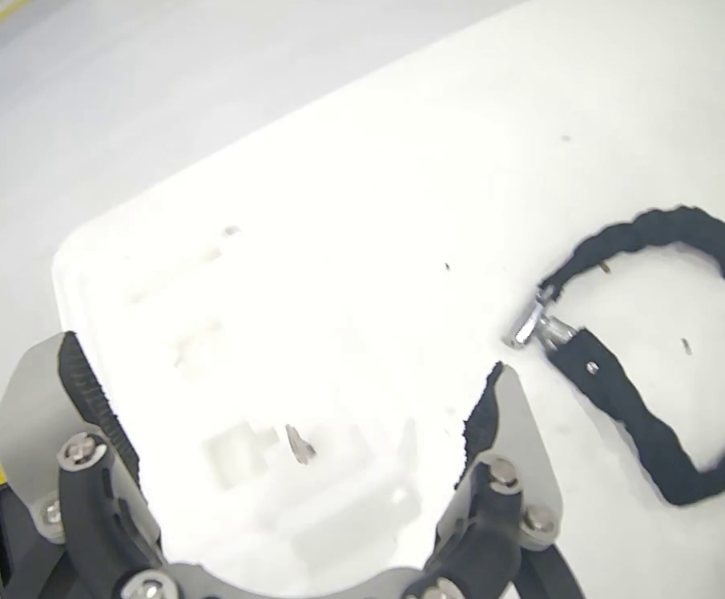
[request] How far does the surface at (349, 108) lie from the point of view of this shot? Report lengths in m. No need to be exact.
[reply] 0.43 metres
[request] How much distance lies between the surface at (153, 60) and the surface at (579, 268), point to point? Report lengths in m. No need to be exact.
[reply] 1.84 metres
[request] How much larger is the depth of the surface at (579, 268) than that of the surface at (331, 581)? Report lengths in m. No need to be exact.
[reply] 0.07 metres
